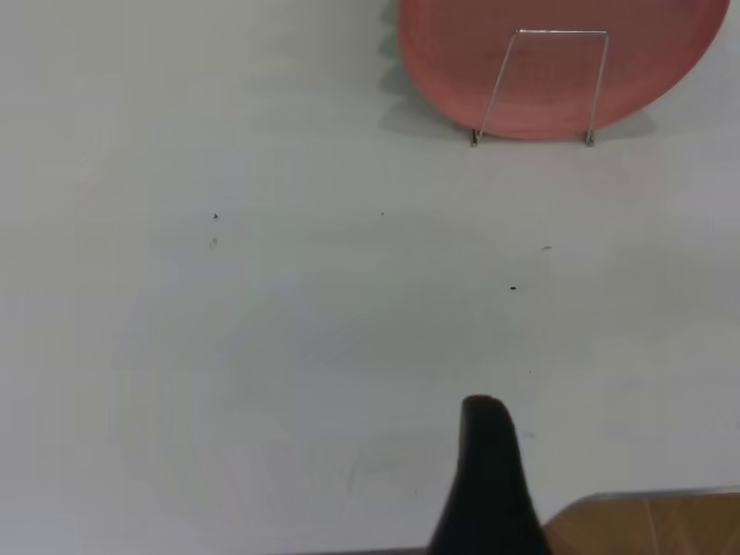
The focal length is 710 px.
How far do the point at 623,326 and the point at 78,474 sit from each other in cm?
34.6

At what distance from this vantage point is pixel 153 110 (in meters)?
0.54

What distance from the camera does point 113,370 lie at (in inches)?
17.69

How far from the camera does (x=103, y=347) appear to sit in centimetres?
45.7

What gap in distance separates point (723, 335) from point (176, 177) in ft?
1.26

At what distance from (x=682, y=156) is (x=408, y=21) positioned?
0.714ft

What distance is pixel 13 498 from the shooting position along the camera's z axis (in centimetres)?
41.6

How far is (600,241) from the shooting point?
483 millimetres

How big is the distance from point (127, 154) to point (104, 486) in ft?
0.79

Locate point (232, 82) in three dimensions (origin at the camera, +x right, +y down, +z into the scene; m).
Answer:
(-0.112, -0.157, 0.550)

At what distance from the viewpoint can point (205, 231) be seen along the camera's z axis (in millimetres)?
493

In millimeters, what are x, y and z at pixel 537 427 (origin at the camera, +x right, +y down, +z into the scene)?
(96, 85, 428)

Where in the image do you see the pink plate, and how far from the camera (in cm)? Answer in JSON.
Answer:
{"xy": [555, 81], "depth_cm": 49.8}

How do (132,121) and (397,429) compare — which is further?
(132,121)

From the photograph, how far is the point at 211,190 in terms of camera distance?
50.8 centimetres

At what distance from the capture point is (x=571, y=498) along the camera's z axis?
40.9 cm

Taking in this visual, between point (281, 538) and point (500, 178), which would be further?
point (500, 178)
